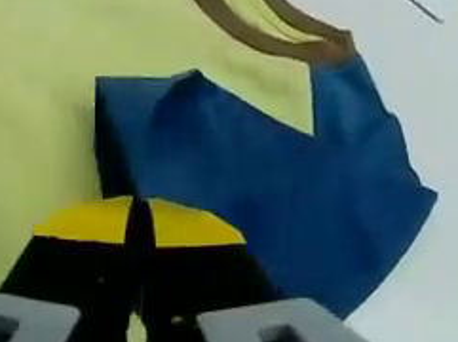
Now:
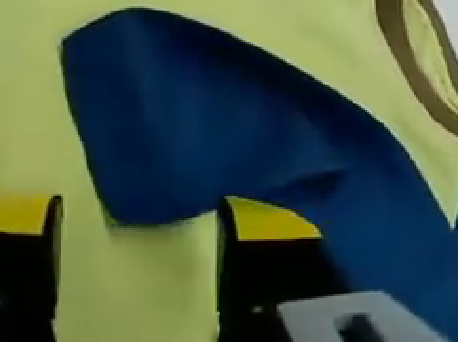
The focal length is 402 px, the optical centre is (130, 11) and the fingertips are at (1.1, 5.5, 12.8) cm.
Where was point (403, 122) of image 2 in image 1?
[228, 66]
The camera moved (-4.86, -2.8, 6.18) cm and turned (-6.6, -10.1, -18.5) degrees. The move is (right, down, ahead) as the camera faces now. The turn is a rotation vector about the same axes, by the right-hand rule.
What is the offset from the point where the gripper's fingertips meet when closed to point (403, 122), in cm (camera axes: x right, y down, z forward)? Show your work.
Same point in image 1: (228, 66)
Lens distortion: too large to triangulate
Depth by eye ≈ 16.6 cm
Right of the camera ≈ 14.0 cm
Down from the camera ≈ 5.7 cm
Offset = (right, down, depth) - fingertips = (14.0, 5.7, 16.6) - (1.1, 5.5, 12.8) = (12.9, 0.2, 3.8) cm
Between the fingers? no
